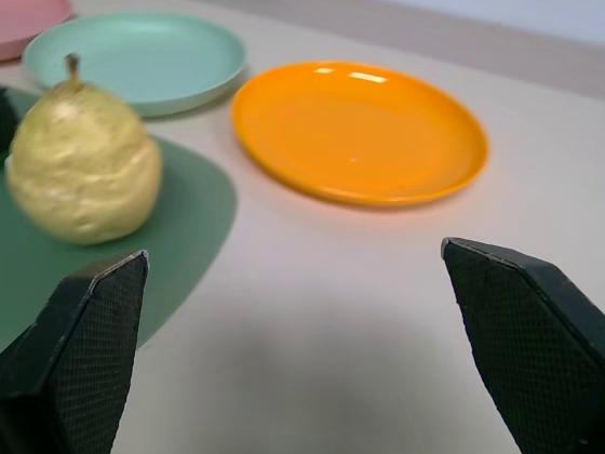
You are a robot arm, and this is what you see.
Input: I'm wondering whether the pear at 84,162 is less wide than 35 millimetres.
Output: No.
